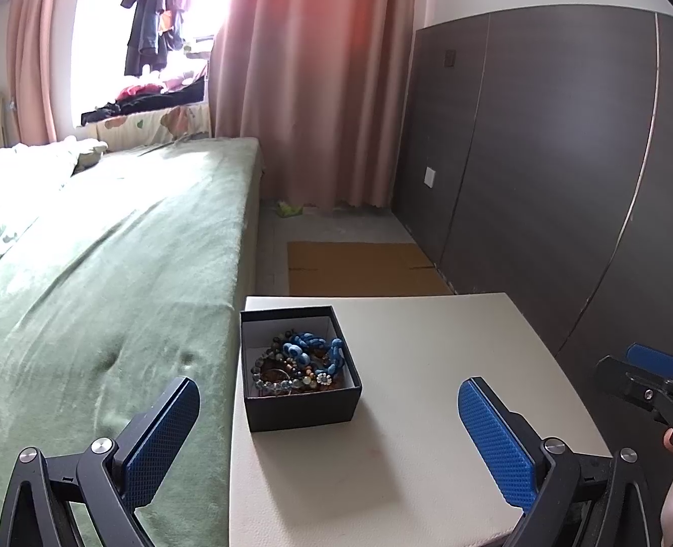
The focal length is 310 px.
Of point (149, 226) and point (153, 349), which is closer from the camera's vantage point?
point (153, 349)

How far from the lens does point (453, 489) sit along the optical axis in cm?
22.5

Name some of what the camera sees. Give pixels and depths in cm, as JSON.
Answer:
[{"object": "white table", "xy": [426, 417], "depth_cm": 29.6}, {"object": "small black box", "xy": [300, 410], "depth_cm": 25.3}, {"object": "green cover", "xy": [98, 266], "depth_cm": 45.5}, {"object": "dark wardrobe wall", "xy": [551, 166], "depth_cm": 69.5}]

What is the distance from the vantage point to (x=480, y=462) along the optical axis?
0.814 ft

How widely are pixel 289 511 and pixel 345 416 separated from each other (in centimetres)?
10.8

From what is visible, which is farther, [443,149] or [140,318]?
[443,149]

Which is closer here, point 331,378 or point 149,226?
point 331,378

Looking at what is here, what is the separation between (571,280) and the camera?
65.3 cm

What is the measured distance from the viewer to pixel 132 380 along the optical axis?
0.925 ft

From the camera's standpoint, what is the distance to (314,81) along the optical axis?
1358 mm

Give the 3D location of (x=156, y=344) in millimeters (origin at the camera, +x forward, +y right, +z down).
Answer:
(332, -223, 86)

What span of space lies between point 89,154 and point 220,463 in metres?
1.611

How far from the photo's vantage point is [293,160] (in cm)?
156.8

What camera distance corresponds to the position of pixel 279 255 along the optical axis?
1370mm

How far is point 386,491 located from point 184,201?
0.770m

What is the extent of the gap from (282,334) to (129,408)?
0.193 metres

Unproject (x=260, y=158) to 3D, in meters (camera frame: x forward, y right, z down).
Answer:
(1.401, -0.360, -0.560)

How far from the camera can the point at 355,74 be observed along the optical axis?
137.3 cm
